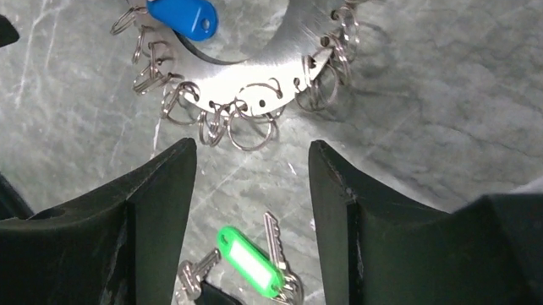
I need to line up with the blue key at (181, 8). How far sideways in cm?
Left: 4 cm.
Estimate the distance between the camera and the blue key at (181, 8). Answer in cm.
19 cm.
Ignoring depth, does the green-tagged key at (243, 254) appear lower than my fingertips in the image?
Yes.
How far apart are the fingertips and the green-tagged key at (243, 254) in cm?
9 cm.
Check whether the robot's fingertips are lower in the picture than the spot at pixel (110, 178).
No.
